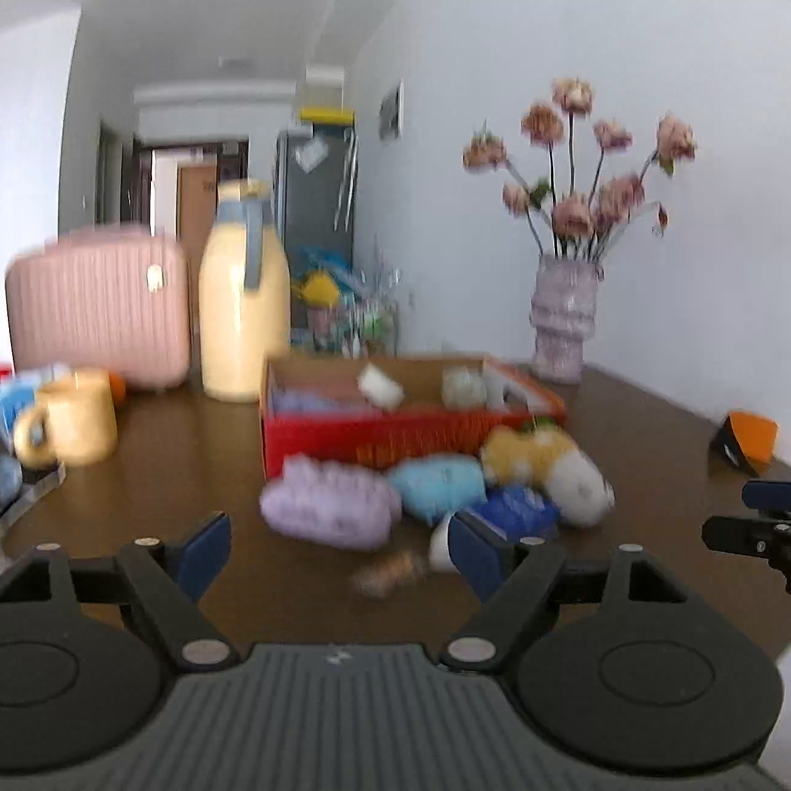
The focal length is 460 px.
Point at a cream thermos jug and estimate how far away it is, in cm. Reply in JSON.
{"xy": [244, 278], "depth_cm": 58.6}
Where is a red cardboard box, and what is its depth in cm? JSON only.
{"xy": [375, 440], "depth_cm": 44.2}
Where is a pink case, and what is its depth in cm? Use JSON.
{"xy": [85, 303], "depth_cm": 59.3}
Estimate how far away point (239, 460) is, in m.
0.485
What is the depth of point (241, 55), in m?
2.978
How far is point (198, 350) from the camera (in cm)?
73.0
